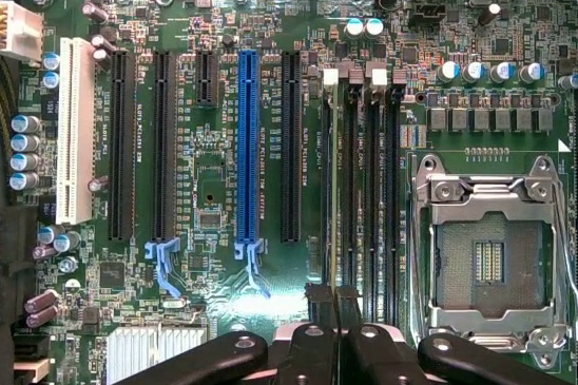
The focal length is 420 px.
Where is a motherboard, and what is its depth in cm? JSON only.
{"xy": [252, 138], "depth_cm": 19.7}
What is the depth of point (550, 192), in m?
0.20
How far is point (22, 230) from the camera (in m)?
0.19
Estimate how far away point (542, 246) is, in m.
0.20
